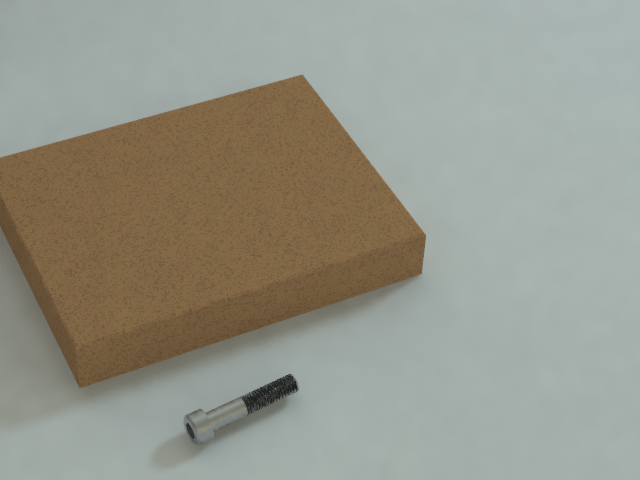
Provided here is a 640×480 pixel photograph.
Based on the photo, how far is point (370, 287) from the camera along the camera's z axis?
63.6cm

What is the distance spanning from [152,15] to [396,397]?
0.274 meters

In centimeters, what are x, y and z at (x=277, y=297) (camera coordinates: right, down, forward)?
(-1.7, 2.3, 61.3)

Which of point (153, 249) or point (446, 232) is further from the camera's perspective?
point (446, 232)

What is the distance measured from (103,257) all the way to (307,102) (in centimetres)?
13.1

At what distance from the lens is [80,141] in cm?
66.4

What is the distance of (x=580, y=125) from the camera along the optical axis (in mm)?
723

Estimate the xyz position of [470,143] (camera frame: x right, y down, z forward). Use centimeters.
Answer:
(7.0, -4.5, 71.0)

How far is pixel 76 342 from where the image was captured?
0.580 m

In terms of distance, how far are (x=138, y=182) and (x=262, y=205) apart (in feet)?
0.178

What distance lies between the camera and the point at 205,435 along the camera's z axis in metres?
0.571

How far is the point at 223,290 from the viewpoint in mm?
602

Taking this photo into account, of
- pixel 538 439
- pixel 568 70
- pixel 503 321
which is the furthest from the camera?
pixel 568 70

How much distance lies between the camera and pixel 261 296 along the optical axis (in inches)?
23.94

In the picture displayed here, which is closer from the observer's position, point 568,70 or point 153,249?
point 153,249

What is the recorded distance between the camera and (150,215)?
0.632 m

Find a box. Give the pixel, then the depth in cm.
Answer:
(200, 226), 62.8 cm

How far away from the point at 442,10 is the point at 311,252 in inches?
8.55
